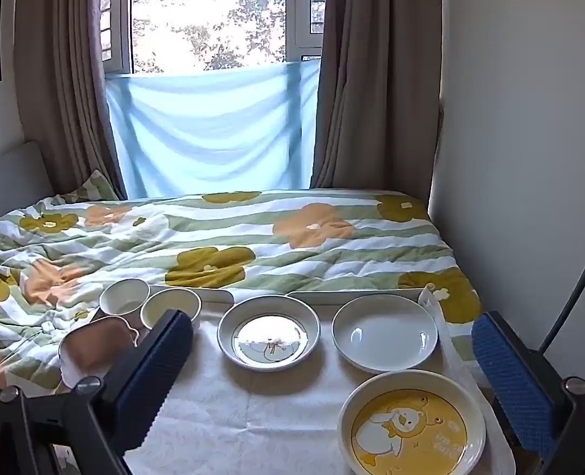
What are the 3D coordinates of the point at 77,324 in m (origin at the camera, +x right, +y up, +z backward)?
(-0.639, -0.260, -0.807)

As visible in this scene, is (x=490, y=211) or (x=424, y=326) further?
(x=490, y=211)

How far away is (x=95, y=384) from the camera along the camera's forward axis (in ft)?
0.23

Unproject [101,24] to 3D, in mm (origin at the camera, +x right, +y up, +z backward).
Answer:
(-1071, 1100, -1289)

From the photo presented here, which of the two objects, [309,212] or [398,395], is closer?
[398,395]

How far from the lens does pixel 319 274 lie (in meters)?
0.96

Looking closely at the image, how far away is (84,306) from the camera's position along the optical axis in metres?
0.87

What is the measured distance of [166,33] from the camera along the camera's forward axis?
1376 millimetres

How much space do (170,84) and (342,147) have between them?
92.2 cm

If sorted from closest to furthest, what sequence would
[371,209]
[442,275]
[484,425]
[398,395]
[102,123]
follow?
[484,425], [398,395], [442,275], [371,209], [102,123]

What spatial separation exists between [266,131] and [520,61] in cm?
120.0

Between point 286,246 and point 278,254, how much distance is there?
0.05 meters

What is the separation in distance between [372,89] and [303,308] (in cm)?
111.9

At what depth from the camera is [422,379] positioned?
39.6 centimetres

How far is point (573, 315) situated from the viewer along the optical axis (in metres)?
0.54

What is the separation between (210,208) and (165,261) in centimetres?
37.3

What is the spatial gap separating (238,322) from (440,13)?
4.630ft

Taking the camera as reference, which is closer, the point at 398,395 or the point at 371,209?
the point at 398,395

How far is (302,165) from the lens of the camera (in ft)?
5.51

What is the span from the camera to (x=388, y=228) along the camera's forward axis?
114.4cm

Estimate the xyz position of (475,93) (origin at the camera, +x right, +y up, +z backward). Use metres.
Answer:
(0.631, 0.503, -0.960)

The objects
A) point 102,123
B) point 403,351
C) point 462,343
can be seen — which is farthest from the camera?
point 102,123

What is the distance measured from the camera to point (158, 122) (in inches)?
61.34
